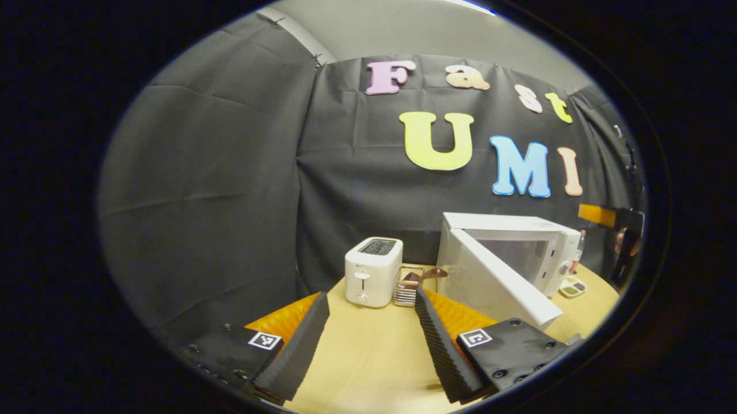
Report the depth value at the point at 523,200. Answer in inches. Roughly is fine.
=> 26
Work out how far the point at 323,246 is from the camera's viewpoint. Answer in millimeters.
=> 901
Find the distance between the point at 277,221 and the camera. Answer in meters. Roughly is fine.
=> 0.72
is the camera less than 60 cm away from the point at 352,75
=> No
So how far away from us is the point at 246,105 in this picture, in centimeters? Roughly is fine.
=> 49
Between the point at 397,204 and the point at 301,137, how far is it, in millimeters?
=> 627
